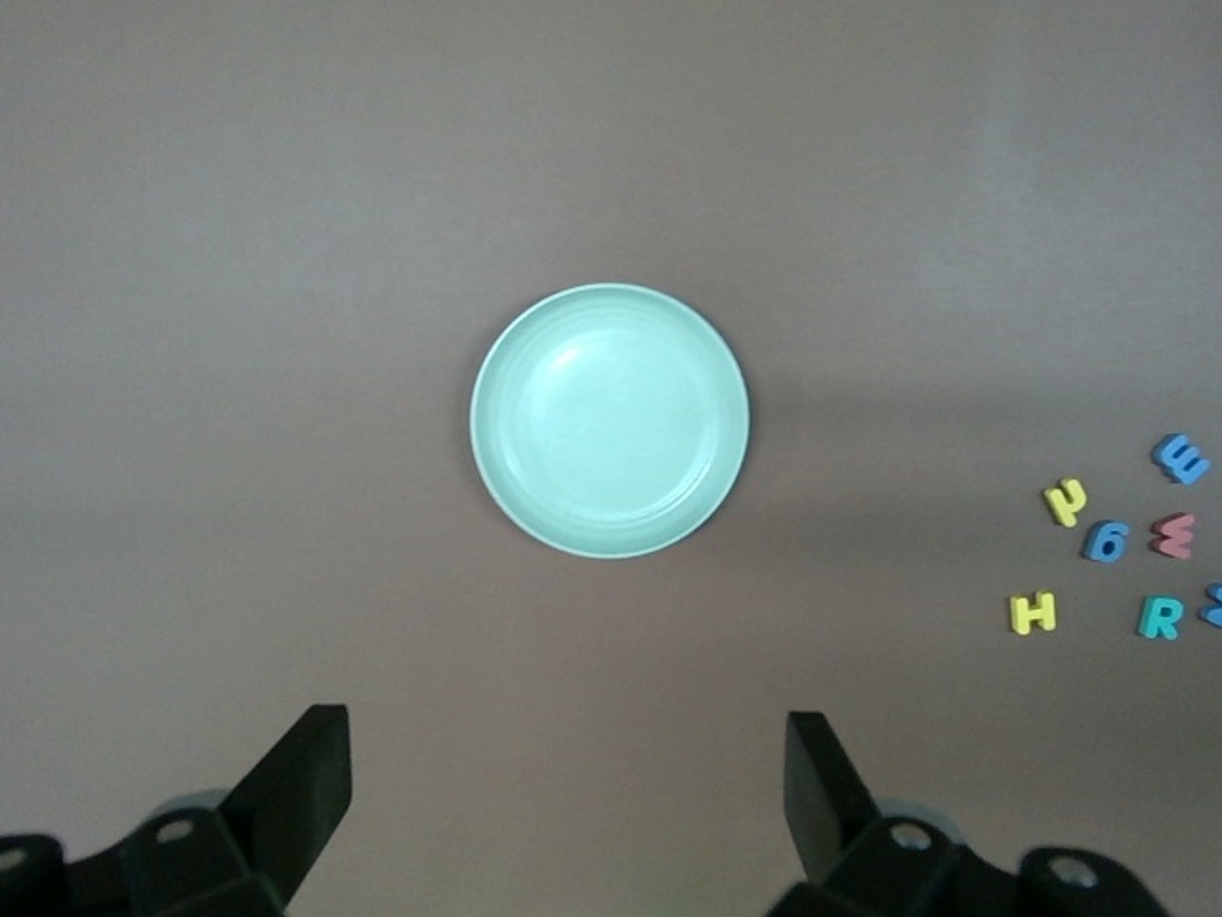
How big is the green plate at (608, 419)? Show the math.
True size ≈ 20.1 cm
Edge pixels: (468, 421), (749, 421)
Apparent size = 749 - 468 = 281 px
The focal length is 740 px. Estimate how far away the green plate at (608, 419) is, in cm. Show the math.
Distance from the camera = focal length · true size / apparent size = 740 · 20.1 / 281 = 52.9 cm
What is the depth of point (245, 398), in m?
0.56
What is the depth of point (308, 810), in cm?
13.0
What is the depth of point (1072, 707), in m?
0.60
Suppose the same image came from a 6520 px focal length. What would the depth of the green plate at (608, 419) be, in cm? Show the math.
Distance from the camera = focal length · true size / apparent size = 6520 · 20.1 / 281 = 466.4 cm
